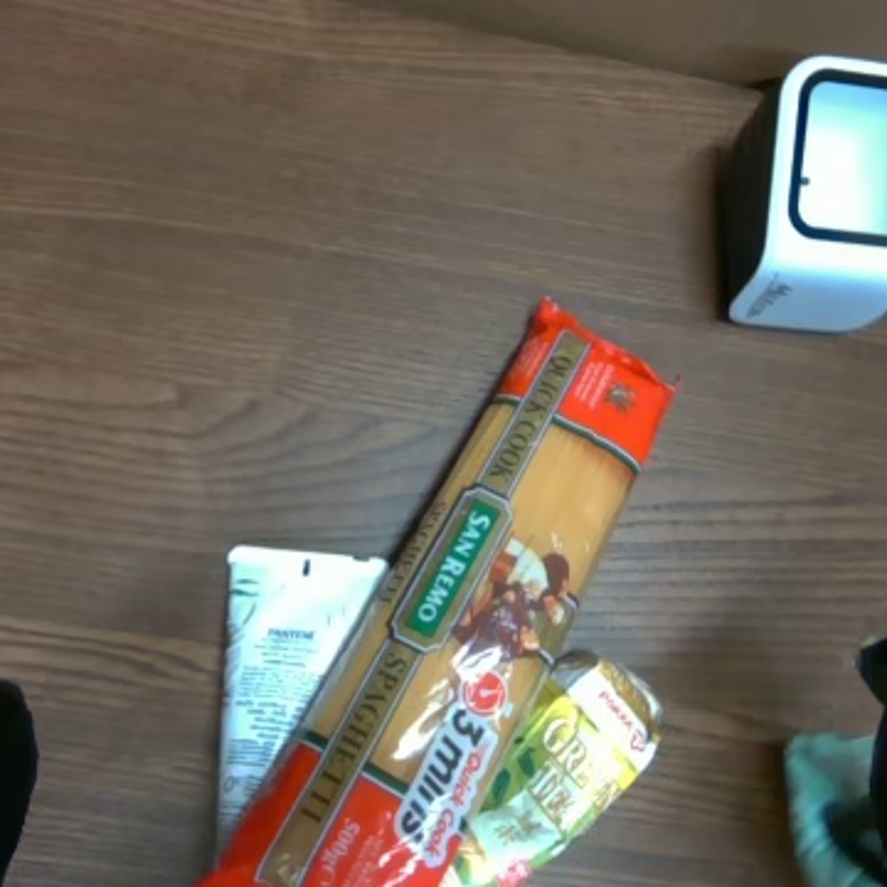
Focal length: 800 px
left/right distance from the fingertips to the yellow-green packet
a) right: 2.4 in
b) left: 2.4 in
a
What is the remaining forward travel for the fingers to reach the yellow-green packet?
a) 1.1 in
b) 2.1 in
c) 3.9 in
d) 7.1 in
d
How much up-down offset separates the yellow-green packet from the TCP's approach line in the tool frame?
a) down: 7.7 in
b) up: 7.7 in
a
